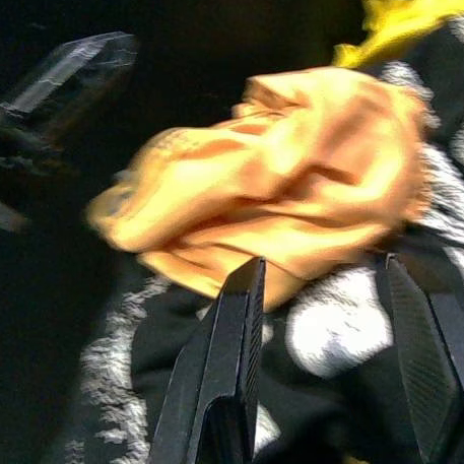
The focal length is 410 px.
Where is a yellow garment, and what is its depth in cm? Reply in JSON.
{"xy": [299, 182], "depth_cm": 17.9}
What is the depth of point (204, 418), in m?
0.065
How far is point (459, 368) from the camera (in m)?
0.072
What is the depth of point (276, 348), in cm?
14.3
